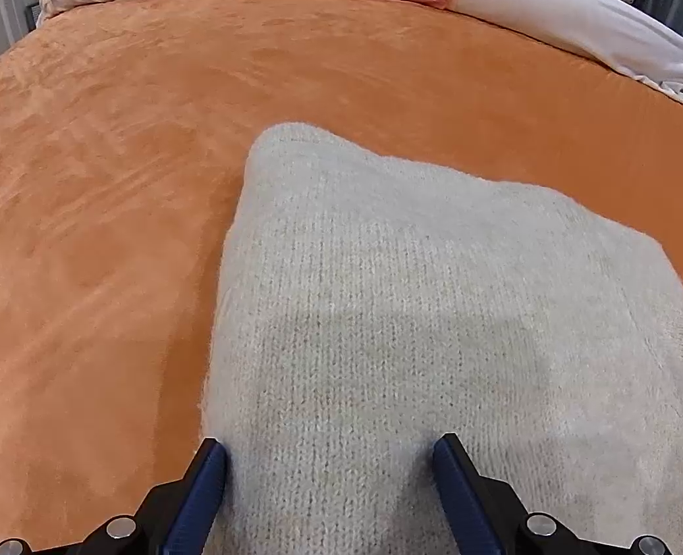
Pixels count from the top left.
light grey knitted garment (x, y)	<425, 377>
pixel of the orange bedspread	<29, 297>
